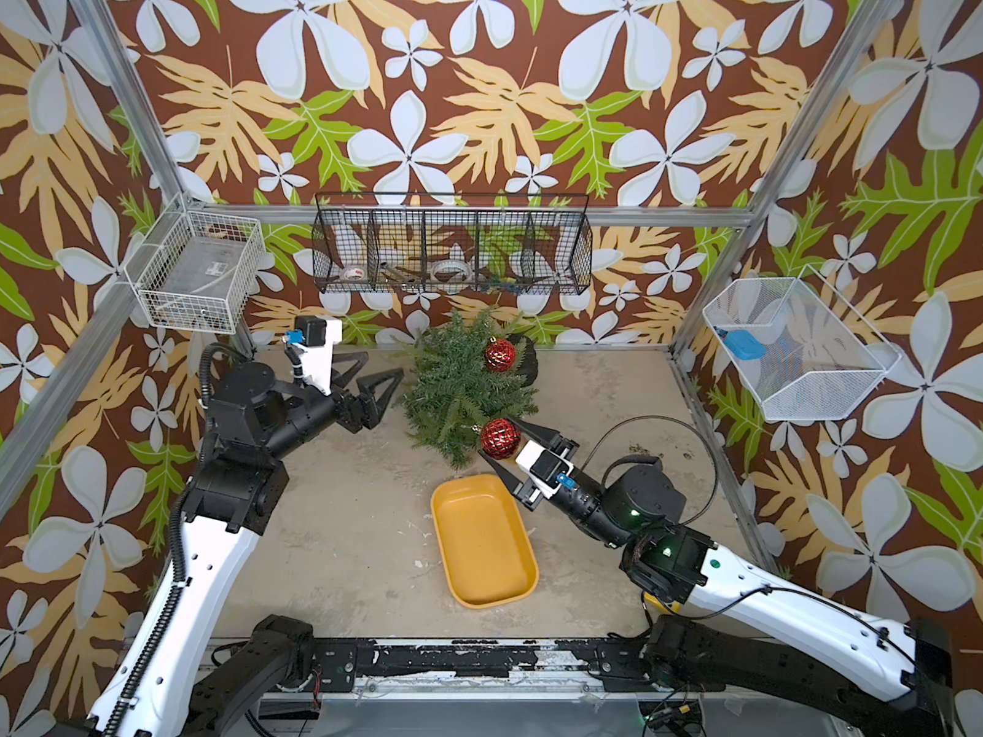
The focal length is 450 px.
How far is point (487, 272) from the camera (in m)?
1.09
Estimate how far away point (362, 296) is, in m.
1.15
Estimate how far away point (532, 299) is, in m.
1.15
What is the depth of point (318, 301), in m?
1.15
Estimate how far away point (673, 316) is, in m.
1.20
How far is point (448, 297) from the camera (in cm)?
114.2
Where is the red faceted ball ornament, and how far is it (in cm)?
(500, 355), 72.5 cm
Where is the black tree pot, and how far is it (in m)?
(529, 359), 1.136 m
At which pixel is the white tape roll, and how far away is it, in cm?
(447, 268), 100.5 cm
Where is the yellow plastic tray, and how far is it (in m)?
(470, 515), 0.916 m
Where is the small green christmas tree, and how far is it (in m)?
(468, 362), 0.752 m
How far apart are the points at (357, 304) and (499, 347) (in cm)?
54.9
